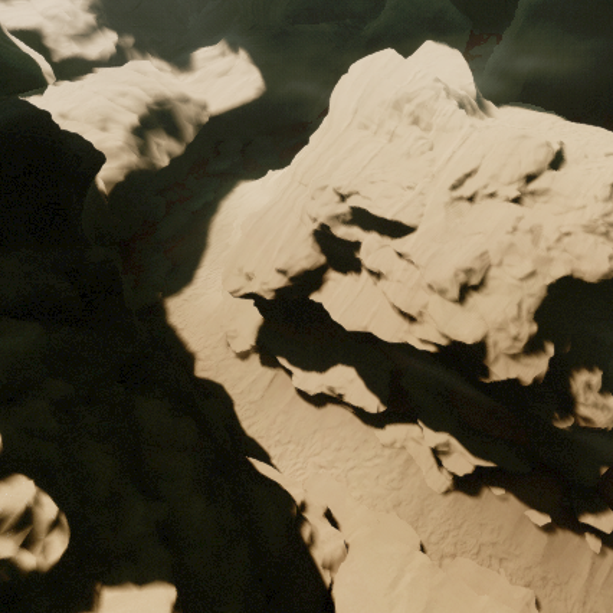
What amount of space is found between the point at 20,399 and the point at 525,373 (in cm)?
1448

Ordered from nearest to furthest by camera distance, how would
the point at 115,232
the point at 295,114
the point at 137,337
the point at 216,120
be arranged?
1. the point at 137,337
2. the point at 115,232
3. the point at 216,120
4. the point at 295,114

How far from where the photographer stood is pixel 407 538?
14.5 m

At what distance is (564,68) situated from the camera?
106ft

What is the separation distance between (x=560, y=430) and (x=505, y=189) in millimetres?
8776

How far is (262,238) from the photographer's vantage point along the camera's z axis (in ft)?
66.0

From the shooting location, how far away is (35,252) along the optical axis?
14.5m

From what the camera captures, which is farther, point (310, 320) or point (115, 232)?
point (115, 232)

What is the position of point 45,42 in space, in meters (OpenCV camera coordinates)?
(-16.50, -16.54, 28.53)

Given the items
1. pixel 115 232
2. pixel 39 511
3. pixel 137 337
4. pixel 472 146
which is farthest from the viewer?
pixel 115 232

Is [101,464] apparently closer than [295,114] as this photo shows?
Yes

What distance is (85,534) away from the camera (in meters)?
8.22

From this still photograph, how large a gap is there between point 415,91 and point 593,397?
1414cm

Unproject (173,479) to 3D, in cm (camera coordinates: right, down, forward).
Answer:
(-326, 422, 1080)

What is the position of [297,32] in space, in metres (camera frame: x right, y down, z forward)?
(-0.91, -21.66, 37.51)

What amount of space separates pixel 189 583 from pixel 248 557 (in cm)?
158

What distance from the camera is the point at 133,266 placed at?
25.5 m

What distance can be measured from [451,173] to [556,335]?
7126 mm

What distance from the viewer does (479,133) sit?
19.4 meters

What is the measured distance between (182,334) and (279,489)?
1163 cm

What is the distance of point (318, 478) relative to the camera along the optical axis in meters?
15.8

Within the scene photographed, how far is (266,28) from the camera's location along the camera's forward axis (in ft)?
120

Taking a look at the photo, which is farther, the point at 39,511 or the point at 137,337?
the point at 137,337
